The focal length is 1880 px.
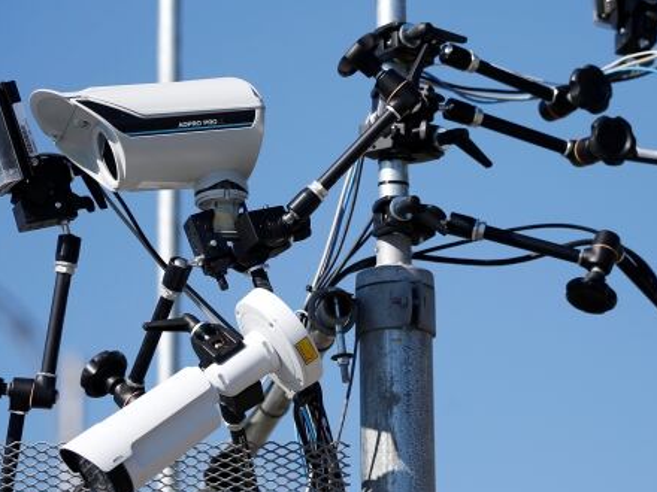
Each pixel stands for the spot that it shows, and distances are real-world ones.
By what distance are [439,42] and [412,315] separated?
911mm

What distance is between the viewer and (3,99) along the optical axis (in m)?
6.12

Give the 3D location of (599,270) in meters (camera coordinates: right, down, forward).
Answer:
(0.86, 0.08, 5.93)

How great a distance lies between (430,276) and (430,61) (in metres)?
0.71

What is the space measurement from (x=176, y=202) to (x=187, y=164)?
318cm

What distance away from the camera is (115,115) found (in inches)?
230

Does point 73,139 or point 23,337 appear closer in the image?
point 73,139

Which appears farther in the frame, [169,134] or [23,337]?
[23,337]

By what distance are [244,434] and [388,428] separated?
45 cm

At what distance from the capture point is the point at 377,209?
6085 mm

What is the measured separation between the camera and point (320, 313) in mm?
5785

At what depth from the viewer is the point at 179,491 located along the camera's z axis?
18.6 feet

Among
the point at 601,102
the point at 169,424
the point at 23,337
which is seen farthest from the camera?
the point at 23,337

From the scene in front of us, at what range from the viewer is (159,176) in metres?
5.95

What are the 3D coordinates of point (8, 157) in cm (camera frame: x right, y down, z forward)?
(-103, -28, 604)

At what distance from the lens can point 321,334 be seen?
19.1ft

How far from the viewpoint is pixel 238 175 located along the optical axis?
19.7 ft

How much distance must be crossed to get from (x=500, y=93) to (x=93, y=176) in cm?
145

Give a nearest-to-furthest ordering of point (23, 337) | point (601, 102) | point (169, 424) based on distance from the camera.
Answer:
point (169, 424) < point (601, 102) < point (23, 337)

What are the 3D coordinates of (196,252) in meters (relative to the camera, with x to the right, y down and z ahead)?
(-0.42, 0.02, 5.94)

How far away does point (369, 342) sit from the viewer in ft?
19.1

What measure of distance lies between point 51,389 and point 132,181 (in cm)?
70

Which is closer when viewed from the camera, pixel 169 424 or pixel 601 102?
pixel 169 424
